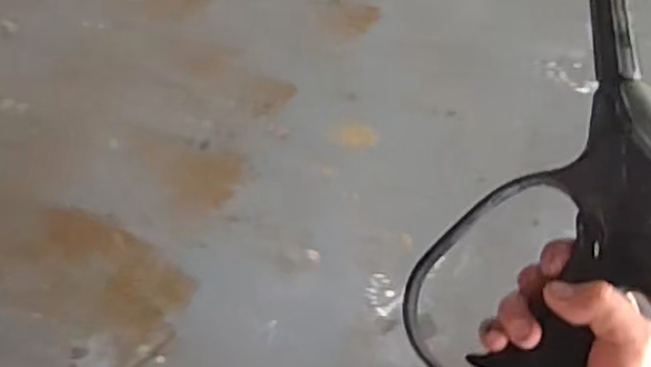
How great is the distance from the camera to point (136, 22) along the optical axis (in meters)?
1.983

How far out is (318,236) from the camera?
1652 millimetres

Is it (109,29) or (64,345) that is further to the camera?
(109,29)

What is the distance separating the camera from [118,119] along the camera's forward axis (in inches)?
72.94

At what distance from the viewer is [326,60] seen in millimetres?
1791

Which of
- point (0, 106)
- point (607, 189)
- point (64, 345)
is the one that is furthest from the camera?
point (0, 106)

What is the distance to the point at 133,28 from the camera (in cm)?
197.6

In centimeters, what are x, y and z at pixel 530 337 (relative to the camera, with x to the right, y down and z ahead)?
(12.0, 8.8, 42.6)

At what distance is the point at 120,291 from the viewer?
166.6cm

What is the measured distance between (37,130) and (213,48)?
0.464 m

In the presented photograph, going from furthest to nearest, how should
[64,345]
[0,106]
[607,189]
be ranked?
[0,106], [64,345], [607,189]

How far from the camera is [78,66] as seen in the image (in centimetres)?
196.0

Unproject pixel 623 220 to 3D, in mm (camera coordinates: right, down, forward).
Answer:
(180, 22, 426)

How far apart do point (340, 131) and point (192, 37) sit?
515 millimetres

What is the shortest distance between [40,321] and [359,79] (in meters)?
0.860

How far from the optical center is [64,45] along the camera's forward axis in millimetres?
1987

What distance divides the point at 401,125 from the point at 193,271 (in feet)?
1.904

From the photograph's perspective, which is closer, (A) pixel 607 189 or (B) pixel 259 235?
(A) pixel 607 189

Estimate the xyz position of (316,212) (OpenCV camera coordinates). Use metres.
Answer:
(-0.014, 0.060, 1.665)

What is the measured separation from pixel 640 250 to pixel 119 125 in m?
1.590

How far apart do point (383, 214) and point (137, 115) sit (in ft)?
2.174

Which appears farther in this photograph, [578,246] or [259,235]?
[259,235]

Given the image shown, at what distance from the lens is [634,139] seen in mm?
429
